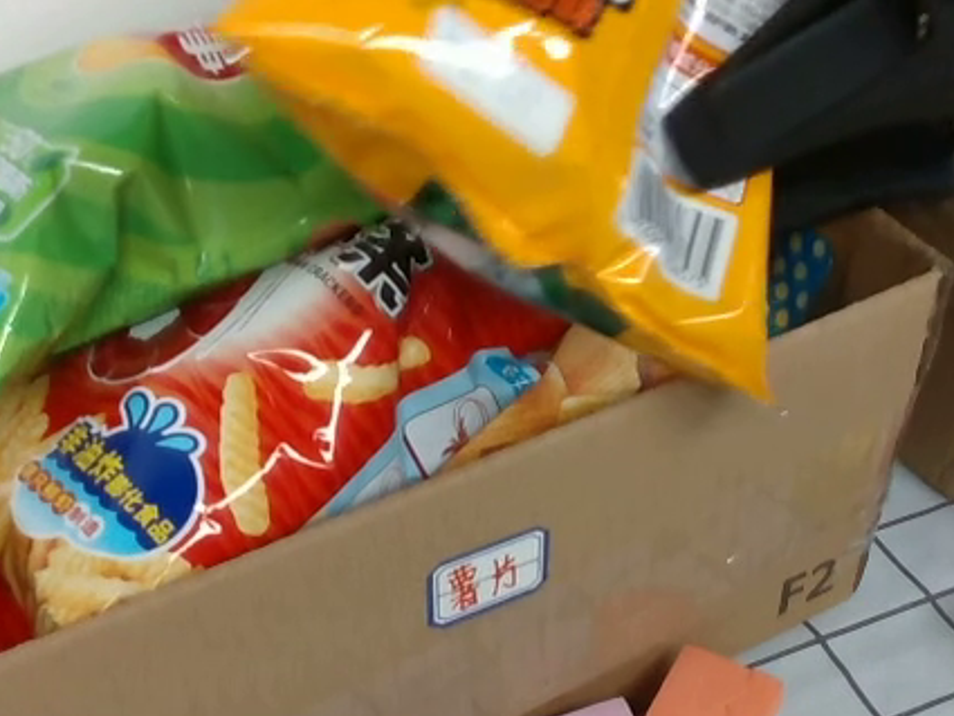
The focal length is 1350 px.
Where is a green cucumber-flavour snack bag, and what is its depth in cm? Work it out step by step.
Position in the image: (115, 176)
Endpoints: (18, 69), (136, 321)
Apparent size = √((136 - 18)² + (321 - 69)²) = 278 px
Physical size ≈ 8.1 cm
Depth = focal length × physical size / apparent size = 1350 × 8.1 / 278 = 39.3 cm
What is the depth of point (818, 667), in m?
0.503
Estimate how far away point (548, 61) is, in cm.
30.9
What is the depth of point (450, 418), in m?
0.402
